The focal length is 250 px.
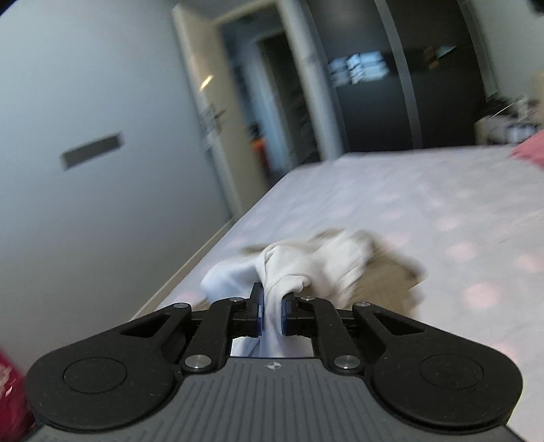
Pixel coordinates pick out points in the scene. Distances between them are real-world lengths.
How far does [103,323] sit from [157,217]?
73.4cm

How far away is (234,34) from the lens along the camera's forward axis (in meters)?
2.99

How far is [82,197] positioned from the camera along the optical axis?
3.370ft

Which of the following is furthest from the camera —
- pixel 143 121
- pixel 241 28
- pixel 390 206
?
pixel 241 28

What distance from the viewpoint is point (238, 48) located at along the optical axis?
3.12m

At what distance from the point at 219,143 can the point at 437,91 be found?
2.08 m

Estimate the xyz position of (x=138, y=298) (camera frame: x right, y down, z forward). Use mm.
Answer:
(-785, 419, 1297)

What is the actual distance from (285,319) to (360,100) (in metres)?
2.51

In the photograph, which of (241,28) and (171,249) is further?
(241,28)

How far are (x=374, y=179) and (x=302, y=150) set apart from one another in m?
2.85

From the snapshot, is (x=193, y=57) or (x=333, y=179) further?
(x=193, y=57)

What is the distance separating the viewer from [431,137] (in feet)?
6.51

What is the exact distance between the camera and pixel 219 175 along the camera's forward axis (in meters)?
2.05

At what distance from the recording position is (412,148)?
6.942ft

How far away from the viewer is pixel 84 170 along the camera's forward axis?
1031 millimetres

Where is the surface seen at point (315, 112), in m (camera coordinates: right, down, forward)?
(0.406, -1.104, 2.268)

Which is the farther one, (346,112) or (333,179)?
(346,112)

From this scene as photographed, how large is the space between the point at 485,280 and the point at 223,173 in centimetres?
194.3

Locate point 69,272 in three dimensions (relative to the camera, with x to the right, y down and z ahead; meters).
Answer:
(-0.995, 0.223, 0.934)

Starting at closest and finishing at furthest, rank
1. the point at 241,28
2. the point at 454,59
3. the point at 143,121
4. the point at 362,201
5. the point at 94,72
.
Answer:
1. the point at 362,201
2. the point at 94,72
3. the point at 143,121
4. the point at 454,59
5. the point at 241,28

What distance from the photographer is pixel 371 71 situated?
193.7 cm

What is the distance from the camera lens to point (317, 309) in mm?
98

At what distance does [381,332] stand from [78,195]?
1.40 metres
